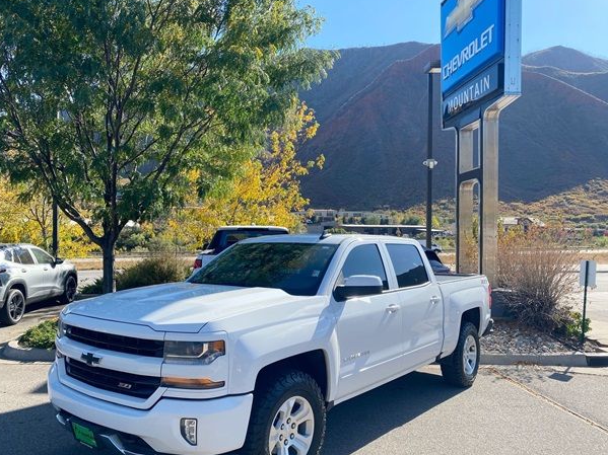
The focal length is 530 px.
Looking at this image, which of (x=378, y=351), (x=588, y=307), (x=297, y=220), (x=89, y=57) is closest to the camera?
(x=378, y=351)

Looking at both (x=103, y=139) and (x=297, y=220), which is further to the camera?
(x=297, y=220)

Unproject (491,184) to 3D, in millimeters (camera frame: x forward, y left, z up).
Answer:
(10181, -3613, 821)

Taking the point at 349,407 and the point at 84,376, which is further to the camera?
the point at 349,407

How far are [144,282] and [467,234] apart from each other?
7.39 metres

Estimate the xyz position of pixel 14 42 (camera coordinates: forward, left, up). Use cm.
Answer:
(785, 433, 278)

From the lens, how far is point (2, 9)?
7633mm

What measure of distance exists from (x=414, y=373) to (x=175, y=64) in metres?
6.01

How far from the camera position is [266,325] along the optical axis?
11.9 feet

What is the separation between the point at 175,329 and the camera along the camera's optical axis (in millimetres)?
3367

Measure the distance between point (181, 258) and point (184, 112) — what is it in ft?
18.5

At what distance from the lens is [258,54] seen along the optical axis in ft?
26.5

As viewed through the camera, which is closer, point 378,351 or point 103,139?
point 378,351

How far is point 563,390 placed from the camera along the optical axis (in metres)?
6.41

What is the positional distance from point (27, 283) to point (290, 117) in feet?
20.2

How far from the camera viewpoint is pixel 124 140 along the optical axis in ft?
30.0

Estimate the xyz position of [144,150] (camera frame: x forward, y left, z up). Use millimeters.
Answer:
(8853, 2683, 1298)

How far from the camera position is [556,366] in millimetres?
7698

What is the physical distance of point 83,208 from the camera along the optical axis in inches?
387

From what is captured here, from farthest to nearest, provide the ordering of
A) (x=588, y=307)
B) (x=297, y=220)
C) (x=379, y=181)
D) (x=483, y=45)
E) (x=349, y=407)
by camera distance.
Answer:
(x=379, y=181) > (x=297, y=220) > (x=588, y=307) > (x=483, y=45) > (x=349, y=407)

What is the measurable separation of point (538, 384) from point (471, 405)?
5.01 feet

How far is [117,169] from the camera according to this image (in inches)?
342

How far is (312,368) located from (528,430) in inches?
92.4
